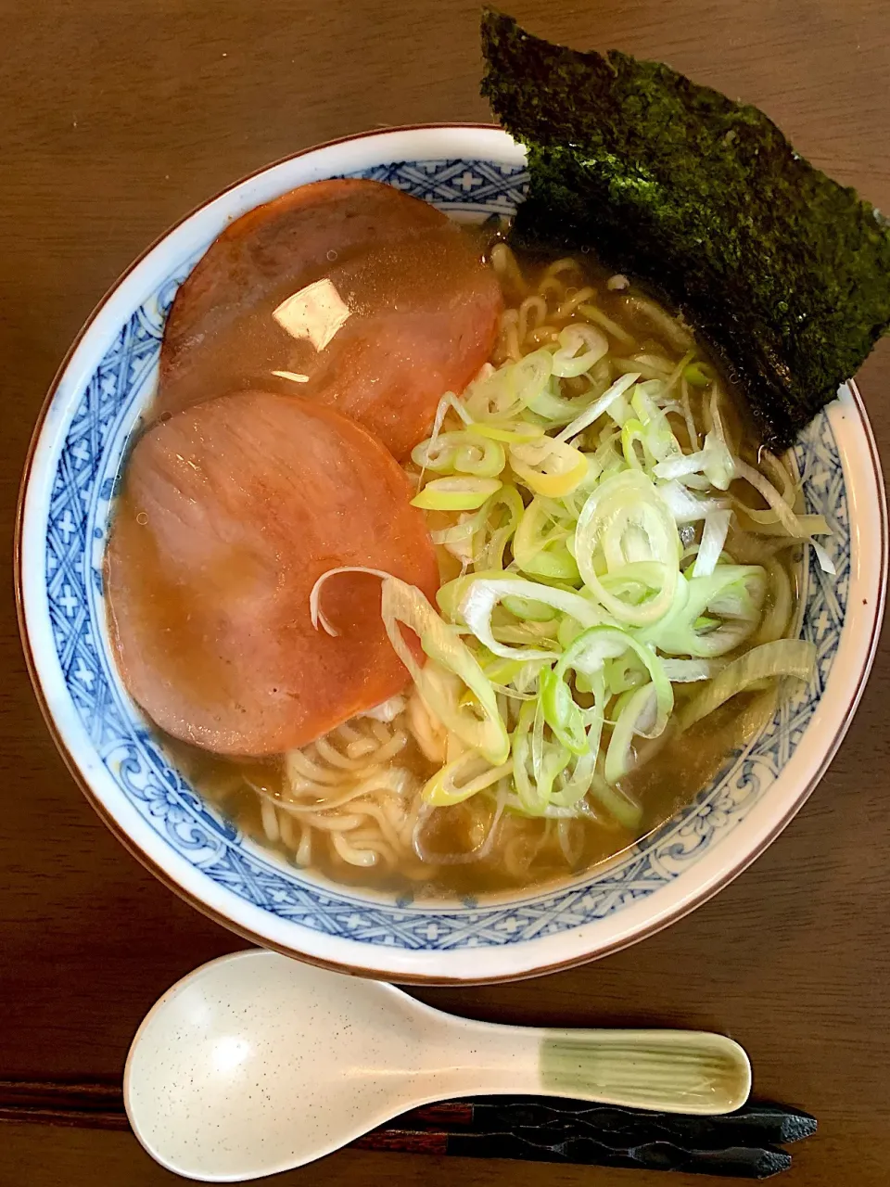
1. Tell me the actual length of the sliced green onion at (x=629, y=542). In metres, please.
0.035
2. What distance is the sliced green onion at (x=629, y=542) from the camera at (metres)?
0.276
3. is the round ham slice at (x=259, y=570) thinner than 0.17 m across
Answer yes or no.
Yes
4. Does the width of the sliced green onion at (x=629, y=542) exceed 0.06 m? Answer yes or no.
No
